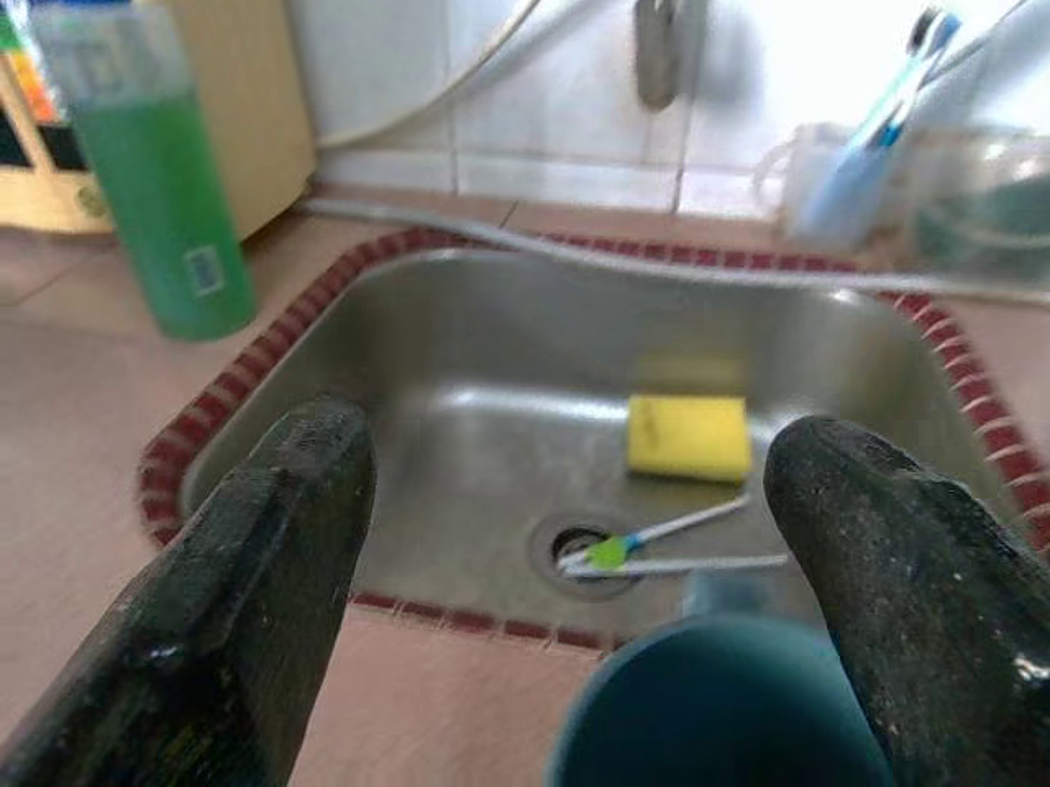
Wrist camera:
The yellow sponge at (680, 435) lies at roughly 0.525 m from the camera.
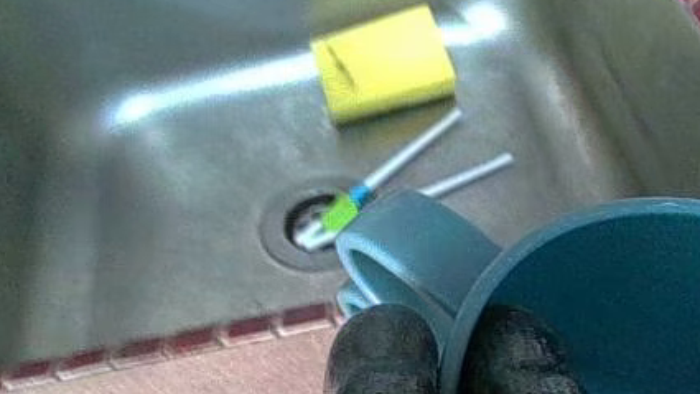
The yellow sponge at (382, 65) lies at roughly 0.482 m from the camera.
